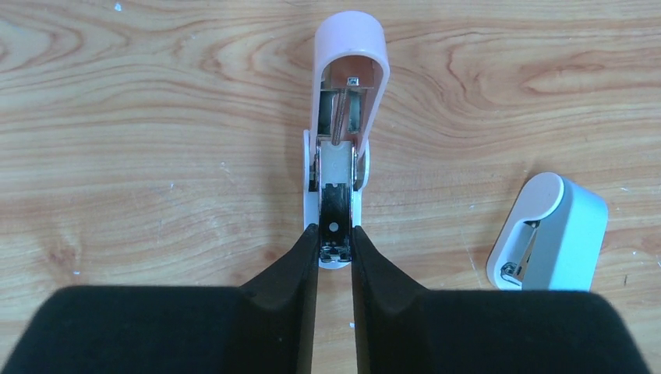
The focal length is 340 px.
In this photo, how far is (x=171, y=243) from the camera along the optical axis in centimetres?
15.8

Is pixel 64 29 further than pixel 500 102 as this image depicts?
No

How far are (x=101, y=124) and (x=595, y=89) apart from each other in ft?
0.811

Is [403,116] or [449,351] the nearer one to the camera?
[449,351]

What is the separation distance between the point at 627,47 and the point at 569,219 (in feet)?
0.356

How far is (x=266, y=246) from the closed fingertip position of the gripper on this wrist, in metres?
0.038

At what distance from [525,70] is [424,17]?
6.1 centimetres

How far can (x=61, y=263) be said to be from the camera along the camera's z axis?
0.152 meters

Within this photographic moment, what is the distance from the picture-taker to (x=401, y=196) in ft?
0.564

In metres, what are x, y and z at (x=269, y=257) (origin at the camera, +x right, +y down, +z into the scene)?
(-0.033, 0.033, 0.166)

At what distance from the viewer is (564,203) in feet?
0.507

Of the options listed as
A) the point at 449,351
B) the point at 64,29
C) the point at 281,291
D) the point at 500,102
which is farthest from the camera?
the point at 500,102

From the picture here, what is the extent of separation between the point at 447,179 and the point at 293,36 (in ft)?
0.339

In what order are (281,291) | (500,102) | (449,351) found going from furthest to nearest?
(500,102), (281,291), (449,351)

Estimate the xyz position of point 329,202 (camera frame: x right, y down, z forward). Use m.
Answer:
(-0.003, 0.005, 0.144)

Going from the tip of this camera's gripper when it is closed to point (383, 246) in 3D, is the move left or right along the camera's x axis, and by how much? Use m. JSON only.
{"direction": "right", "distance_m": 0.025}

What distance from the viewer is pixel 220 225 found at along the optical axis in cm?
16.0

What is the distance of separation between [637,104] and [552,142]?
0.182 feet

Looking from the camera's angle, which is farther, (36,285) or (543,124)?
(543,124)

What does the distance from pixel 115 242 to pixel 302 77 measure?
0.379 ft

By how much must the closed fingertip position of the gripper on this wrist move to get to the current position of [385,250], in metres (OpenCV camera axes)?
(0.026, 0.013, 0.025)

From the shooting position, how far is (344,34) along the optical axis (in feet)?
0.339

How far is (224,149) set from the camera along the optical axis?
156 mm

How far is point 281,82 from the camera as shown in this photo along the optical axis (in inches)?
6.13

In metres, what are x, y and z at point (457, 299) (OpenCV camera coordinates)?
(0.012, 0.011, 0.034)

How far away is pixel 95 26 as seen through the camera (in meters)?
0.141

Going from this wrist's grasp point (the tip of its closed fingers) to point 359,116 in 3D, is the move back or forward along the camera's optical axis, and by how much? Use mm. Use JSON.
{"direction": "back", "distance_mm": 20}
